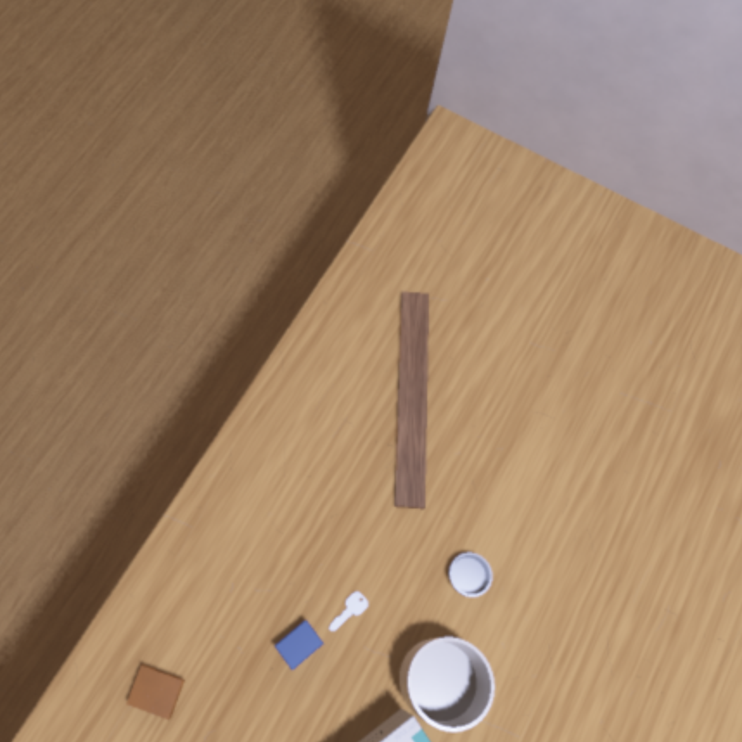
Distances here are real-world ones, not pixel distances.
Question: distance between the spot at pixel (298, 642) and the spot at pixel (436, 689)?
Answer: 5 inches

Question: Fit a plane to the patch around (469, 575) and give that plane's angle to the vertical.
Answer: 90 degrees

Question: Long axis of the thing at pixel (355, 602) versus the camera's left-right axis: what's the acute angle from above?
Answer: 43 degrees

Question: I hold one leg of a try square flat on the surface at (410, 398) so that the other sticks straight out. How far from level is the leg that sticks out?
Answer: 90 degrees

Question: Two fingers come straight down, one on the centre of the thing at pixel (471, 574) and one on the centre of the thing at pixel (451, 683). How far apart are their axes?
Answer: 4 inches

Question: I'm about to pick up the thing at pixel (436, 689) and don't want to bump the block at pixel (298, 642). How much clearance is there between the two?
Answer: 3 inches

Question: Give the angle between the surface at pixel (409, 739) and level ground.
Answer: 0 degrees

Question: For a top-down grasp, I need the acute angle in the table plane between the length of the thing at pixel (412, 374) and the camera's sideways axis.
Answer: 87 degrees

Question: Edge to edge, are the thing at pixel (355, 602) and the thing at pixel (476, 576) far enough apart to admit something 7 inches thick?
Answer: No

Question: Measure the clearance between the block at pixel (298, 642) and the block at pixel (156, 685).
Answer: 4 inches

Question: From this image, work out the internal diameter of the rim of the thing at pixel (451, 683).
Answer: 3 inches

